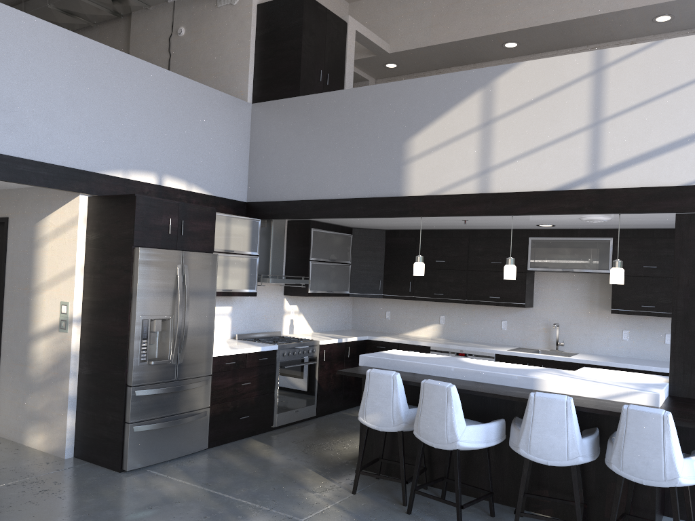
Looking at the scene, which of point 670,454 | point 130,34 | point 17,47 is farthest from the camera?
point 130,34

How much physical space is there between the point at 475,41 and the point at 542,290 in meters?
3.16

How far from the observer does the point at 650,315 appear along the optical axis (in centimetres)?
625

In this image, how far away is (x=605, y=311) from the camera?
6.79m

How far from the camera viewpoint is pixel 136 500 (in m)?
4.16

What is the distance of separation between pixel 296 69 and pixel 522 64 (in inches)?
97.4

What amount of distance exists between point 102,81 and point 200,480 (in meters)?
3.41

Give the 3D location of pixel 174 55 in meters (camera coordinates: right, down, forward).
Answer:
(-2.12, -2.62, 7.38)

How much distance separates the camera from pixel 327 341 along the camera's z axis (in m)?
6.92

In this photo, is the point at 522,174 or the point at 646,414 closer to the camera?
the point at 646,414

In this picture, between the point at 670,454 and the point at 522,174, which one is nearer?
the point at 670,454

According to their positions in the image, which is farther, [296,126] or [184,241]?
[296,126]

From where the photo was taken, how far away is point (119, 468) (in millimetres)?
4704

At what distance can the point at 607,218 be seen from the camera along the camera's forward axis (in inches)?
218

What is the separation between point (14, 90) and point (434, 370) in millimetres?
3844

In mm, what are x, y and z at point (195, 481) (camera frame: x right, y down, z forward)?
(-1158, 1615, 4593)

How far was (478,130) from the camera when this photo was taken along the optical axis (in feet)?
17.2

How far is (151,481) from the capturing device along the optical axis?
4.54 m

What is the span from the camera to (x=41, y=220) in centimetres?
529

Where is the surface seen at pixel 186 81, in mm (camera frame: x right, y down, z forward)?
(-1580, -1844, 5899)

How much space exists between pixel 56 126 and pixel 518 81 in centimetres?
380

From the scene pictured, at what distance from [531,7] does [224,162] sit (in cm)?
396

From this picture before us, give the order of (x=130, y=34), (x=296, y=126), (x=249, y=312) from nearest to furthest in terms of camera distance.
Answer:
(x=296, y=126)
(x=249, y=312)
(x=130, y=34)
